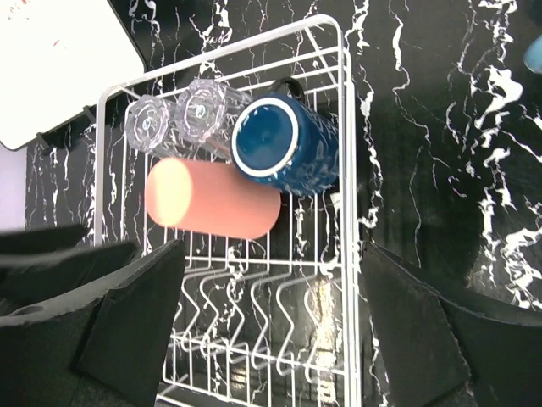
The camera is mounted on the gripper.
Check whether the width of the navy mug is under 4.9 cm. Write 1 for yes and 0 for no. 0
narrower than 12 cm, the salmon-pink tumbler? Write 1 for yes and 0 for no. 1
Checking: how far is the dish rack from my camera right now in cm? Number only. 40.7
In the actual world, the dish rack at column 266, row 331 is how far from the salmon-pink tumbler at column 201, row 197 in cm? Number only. 21.0
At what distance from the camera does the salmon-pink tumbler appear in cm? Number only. 28.3
